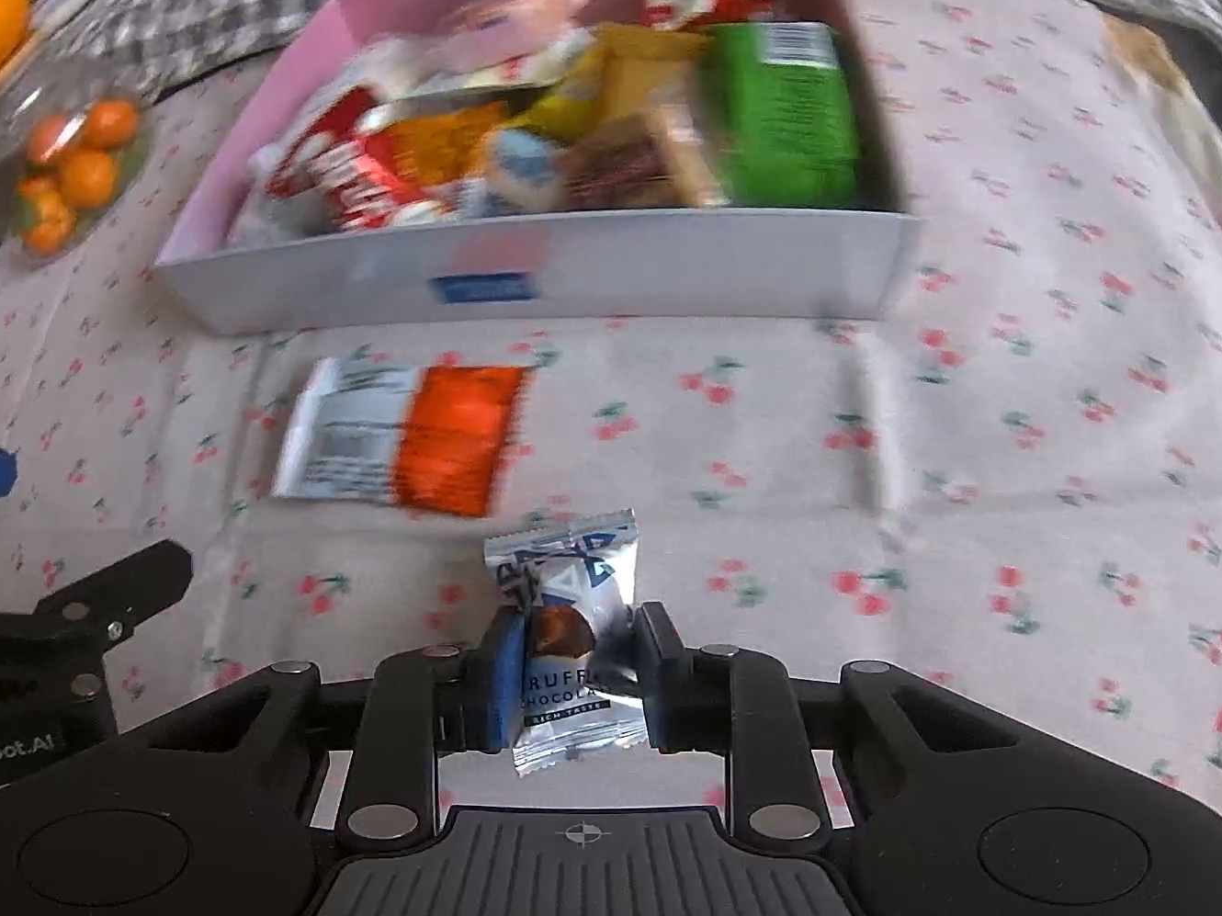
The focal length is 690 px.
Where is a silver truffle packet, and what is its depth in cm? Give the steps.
Position in the image: (571, 573)
Opposite edges: (558, 523), (591, 750)
Size in pixels = √((591 − 558)² + (750 − 523)²) = 229 px
True size ≈ 4.9 cm
Distance = focal length × true size / size in pixels = 690 × 4.9 / 229 = 14.8 cm
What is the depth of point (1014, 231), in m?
0.20
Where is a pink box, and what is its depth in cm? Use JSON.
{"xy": [765, 262], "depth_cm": 17.9}
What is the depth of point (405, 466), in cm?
18.8
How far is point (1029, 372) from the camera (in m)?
0.18
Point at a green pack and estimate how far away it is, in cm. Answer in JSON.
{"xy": [786, 141], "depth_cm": 17.7}
